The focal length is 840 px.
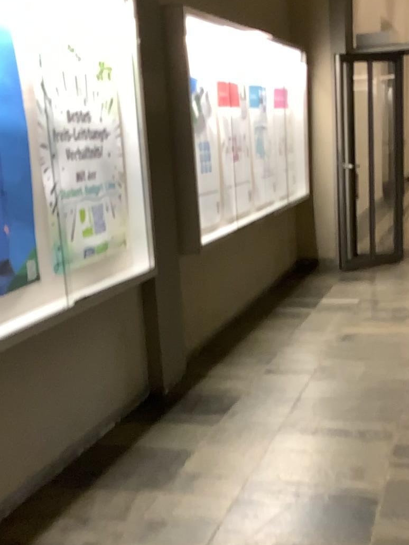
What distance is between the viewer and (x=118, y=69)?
436cm

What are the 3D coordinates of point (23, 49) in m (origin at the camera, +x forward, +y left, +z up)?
(3.50, 0.73, 0.90)

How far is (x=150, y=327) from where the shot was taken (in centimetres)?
471

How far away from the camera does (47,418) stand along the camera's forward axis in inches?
148

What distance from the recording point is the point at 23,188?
3.49 metres

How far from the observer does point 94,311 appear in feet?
13.7

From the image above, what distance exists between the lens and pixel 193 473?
3648mm

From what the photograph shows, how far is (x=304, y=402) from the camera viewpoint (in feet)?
14.6

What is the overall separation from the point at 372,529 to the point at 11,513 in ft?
4.72

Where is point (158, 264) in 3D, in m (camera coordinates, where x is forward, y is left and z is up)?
(4.69, 0.26, 0.05)

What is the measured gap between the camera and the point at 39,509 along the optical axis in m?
3.41

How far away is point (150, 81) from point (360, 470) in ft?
7.90

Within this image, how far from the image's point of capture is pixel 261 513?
321 cm

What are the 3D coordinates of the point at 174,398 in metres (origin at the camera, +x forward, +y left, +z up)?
(4.75, 0.17, -0.72)
